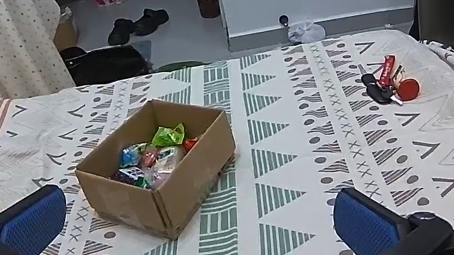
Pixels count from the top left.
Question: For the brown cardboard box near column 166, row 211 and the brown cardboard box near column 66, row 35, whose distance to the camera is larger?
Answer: Farther: the brown cardboard box near column 66, row 35

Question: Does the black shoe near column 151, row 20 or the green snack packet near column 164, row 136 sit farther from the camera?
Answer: I think the black shoe.

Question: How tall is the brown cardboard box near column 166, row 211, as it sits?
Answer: Its top is 3.9 inches up.

